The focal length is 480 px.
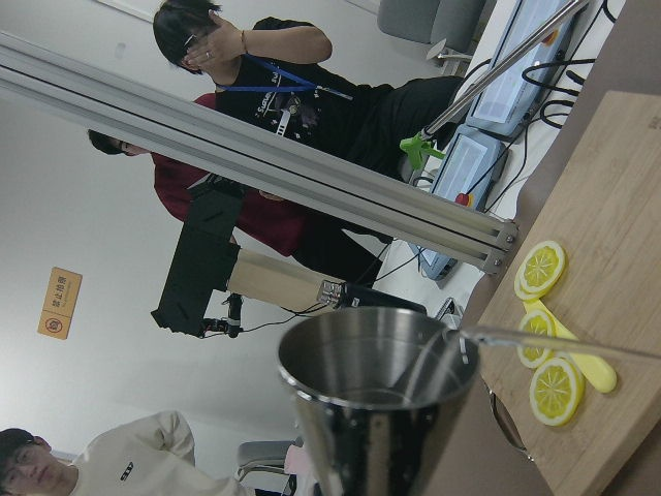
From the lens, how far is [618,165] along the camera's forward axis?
447mm

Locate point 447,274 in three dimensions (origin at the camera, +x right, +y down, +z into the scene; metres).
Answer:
(0.234, 0.047, 0.965)

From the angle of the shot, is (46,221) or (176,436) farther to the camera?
(46,221)

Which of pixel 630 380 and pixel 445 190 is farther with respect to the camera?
pixel 445 190

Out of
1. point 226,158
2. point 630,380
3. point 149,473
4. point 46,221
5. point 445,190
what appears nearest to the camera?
point 630,380

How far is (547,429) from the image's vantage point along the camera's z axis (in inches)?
16.74

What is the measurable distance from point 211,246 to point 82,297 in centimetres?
168.4

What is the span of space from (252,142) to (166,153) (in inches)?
3.64

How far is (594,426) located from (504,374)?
0.131 metres

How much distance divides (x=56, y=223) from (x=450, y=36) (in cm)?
208.2

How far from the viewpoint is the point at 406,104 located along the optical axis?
1.410 m

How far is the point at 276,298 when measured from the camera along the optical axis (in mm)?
1273

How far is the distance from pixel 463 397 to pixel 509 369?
0.333 m

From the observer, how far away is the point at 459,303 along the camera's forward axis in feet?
2.902

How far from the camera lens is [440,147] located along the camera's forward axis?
3.965 ft

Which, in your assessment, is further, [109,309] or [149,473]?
[109,309]

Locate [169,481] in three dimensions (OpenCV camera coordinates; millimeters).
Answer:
(-526, 752, 1566)

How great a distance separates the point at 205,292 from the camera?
49.24 inches

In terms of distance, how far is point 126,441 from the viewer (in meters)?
1.650

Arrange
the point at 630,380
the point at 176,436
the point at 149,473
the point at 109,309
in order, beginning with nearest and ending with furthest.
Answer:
1. the point at 630,380
2. the point at 149,473
3. the point at 176,436
4. the point at 109,309

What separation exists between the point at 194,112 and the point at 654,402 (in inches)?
18.97

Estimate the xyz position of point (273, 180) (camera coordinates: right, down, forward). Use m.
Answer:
(-0.065, -0.079, 0.540)

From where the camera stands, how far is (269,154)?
0.529 meters
